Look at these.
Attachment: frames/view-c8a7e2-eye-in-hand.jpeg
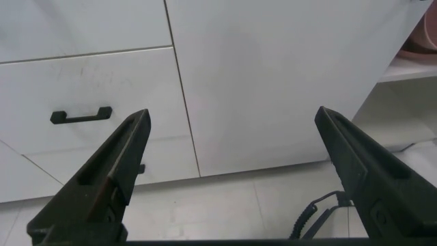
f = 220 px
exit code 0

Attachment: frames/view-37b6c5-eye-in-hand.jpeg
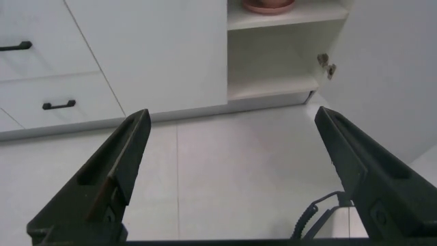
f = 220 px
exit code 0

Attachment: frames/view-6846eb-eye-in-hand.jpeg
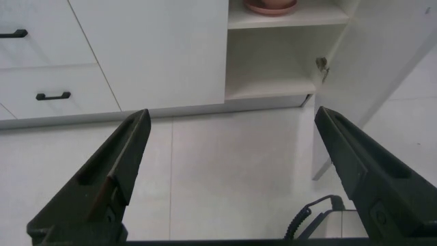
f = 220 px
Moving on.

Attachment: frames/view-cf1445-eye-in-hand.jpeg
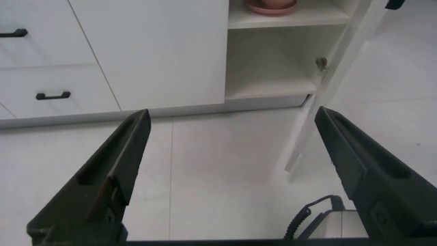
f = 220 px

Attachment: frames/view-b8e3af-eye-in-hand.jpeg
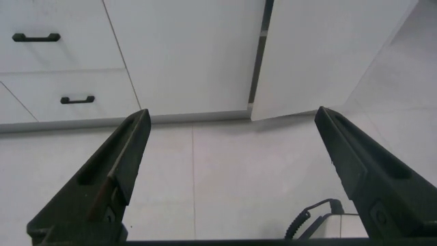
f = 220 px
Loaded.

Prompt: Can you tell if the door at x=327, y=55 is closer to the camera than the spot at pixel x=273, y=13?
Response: Nope

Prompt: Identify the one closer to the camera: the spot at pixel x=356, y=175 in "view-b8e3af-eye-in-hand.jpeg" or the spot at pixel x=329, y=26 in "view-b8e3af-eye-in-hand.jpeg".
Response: spot at pixel x=356, y=175 in "view-b8e3af-eye-in-hand.jpeg"

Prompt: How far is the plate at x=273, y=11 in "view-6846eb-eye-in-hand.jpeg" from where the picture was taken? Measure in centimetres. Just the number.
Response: 64.0

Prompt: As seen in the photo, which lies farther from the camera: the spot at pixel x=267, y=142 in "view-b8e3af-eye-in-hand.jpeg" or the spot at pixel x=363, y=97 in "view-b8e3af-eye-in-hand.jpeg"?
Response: spot at pixel x=363, y=97 in "view-b8e3af-eye-in-hand.jpeg"

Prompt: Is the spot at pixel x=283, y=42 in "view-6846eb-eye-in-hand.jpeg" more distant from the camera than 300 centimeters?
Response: Nope

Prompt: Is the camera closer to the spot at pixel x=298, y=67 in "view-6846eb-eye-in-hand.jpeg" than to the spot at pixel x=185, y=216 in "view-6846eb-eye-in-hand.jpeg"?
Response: Nope

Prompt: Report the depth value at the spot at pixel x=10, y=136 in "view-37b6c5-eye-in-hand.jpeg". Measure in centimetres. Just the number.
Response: 86.6

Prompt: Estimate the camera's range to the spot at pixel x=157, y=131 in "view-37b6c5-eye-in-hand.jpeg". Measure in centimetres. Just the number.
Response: 89.6

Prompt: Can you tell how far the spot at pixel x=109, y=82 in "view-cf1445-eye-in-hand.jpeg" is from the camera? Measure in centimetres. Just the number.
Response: 70.1

